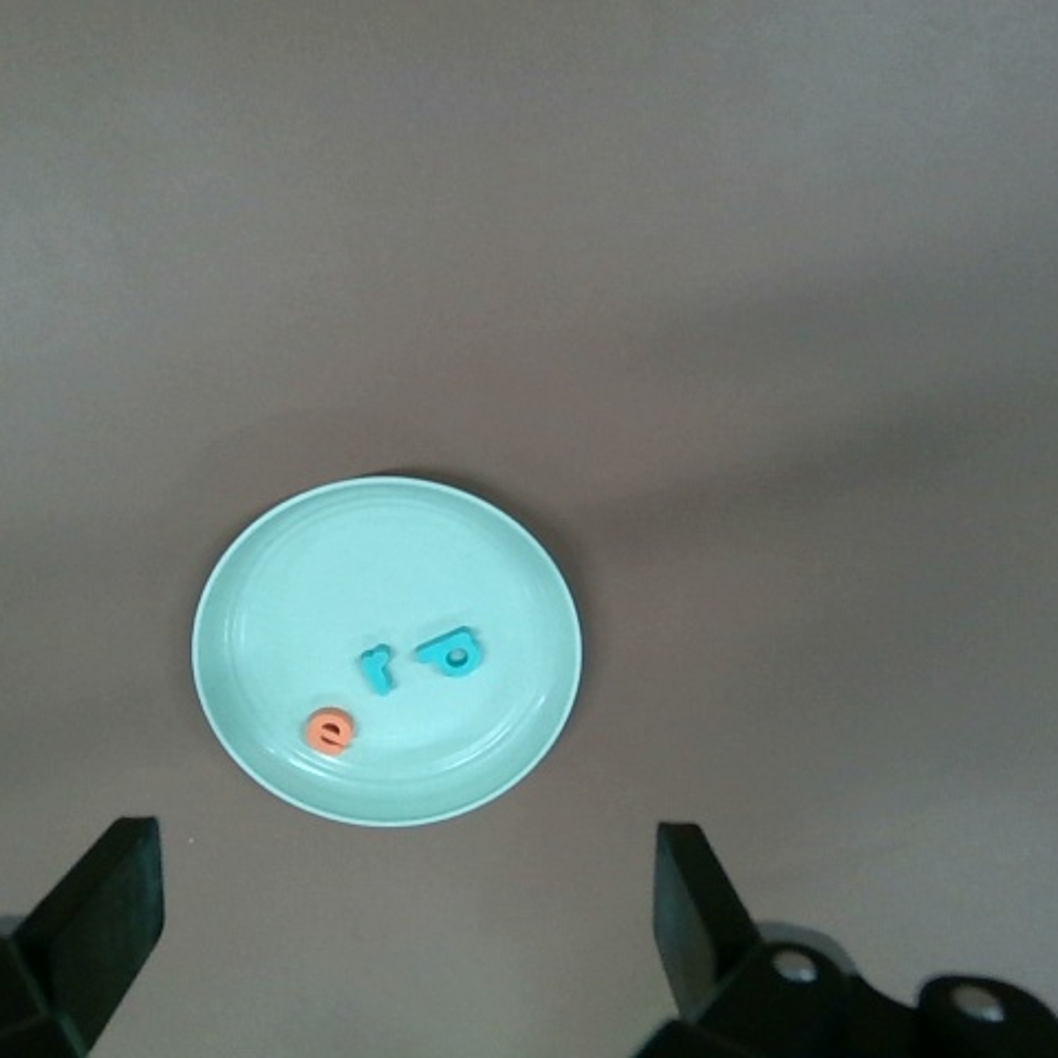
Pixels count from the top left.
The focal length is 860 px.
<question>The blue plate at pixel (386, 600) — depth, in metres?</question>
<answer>The depth is 0.448 metres.</answer>
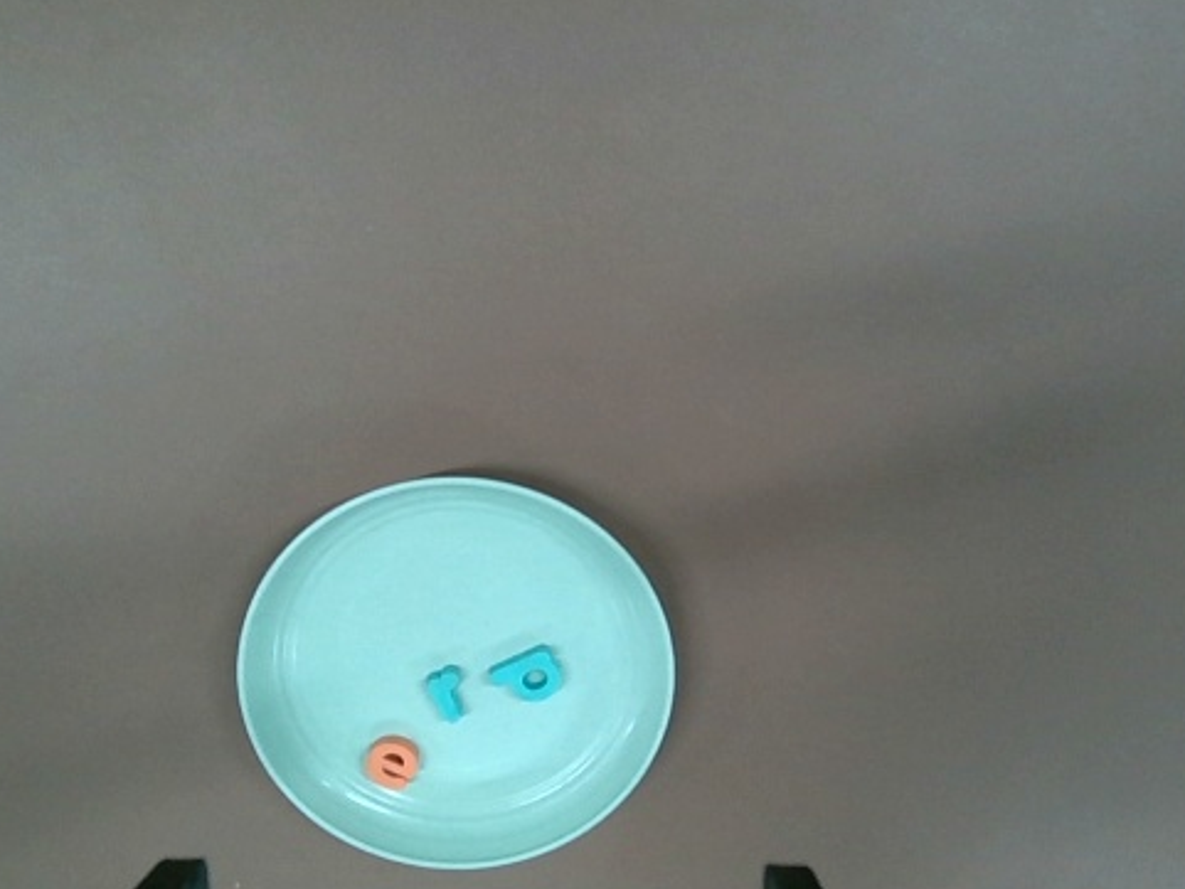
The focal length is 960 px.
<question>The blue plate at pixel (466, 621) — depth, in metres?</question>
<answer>The depth is 0.448 metres.</answer>
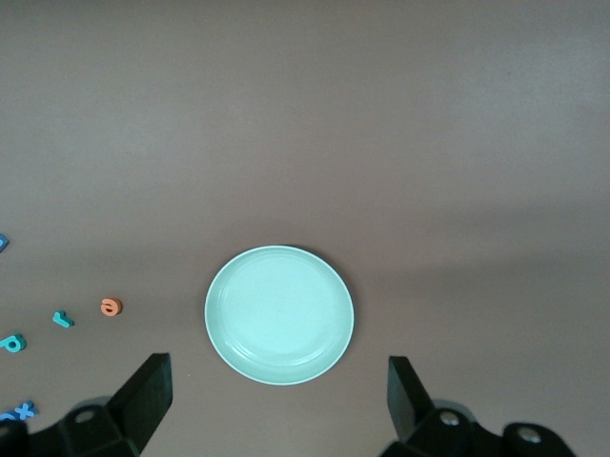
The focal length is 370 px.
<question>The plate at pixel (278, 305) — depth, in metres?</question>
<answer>The depth is 0.506 metres.</answer>
